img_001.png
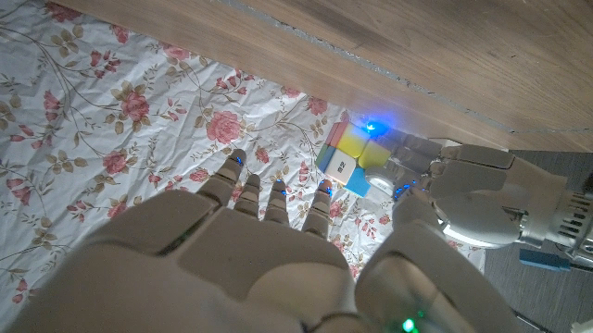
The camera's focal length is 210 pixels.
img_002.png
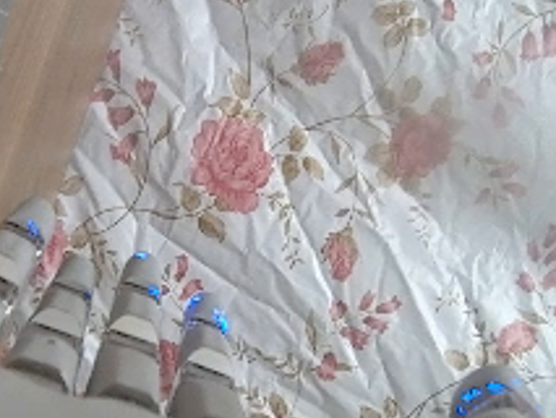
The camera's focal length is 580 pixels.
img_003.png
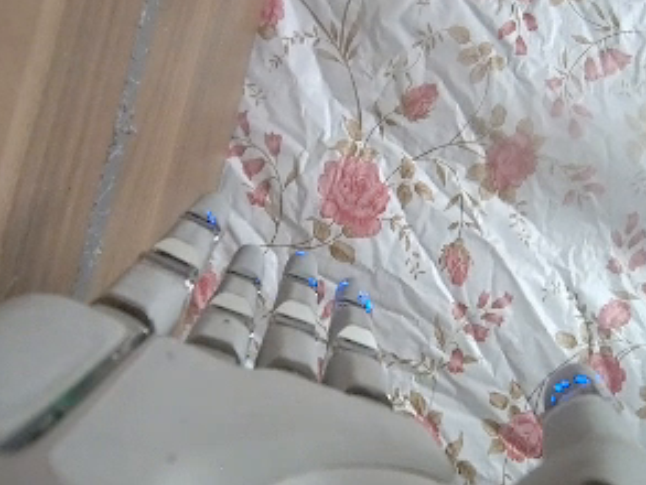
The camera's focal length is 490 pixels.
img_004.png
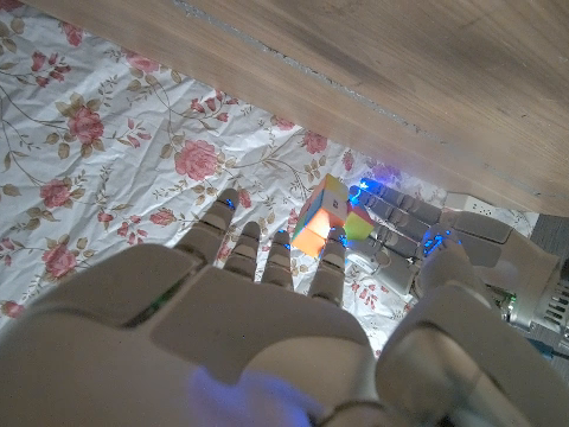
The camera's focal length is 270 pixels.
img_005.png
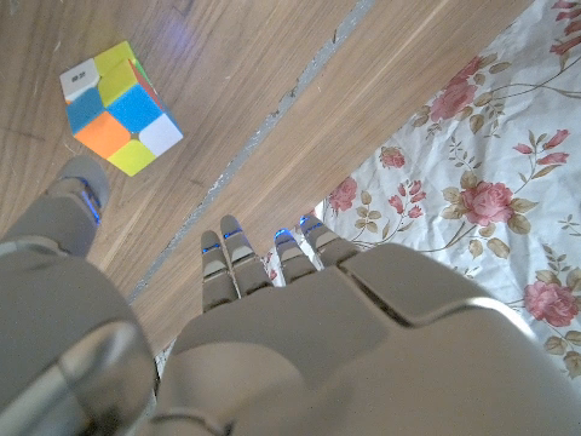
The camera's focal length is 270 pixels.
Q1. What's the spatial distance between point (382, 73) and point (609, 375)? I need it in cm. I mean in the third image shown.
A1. 38.5 cm

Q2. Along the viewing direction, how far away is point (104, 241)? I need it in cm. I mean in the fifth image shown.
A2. 28.1 cm

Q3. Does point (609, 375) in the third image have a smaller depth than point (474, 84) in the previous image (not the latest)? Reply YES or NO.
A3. NO

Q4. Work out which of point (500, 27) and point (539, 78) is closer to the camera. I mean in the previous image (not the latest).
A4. point (500, 27)

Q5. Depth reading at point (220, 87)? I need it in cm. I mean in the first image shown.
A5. 51.4 cm

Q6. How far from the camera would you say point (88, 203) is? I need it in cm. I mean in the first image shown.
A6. 46.4 cm

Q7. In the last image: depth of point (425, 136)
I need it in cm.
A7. 45.8 cm

